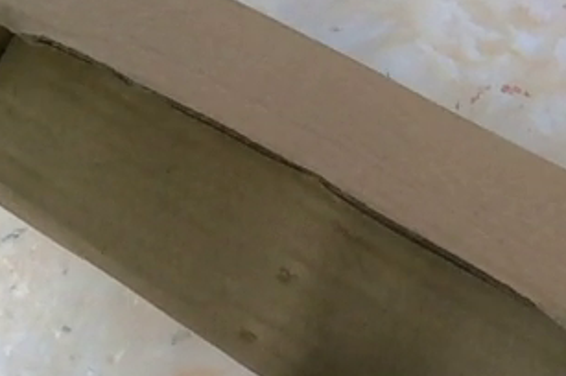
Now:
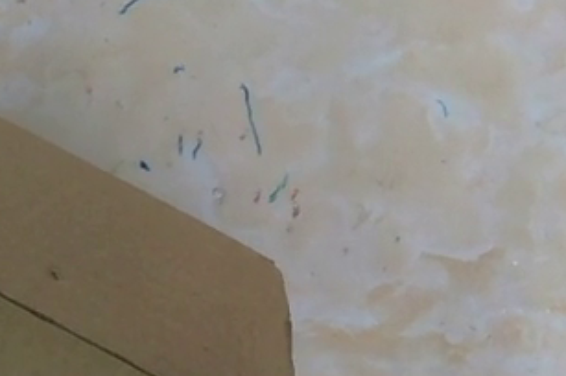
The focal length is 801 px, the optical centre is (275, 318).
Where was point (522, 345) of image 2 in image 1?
out of view
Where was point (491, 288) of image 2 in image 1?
out of view
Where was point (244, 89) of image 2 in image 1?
out of view
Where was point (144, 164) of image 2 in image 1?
out of view
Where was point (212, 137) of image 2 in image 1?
out of view
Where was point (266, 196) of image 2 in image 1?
out of view
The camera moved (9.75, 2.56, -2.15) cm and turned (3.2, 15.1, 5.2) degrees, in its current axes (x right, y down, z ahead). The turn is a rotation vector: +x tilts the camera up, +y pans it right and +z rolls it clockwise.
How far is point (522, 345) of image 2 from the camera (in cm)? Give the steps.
In image 1: out of view, so can't triangulate
Depth by eye ~ 26.4 cm
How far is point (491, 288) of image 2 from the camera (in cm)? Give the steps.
In image 1: out of view, so can't triangulate
Depth by eye ~ 26.6 cm
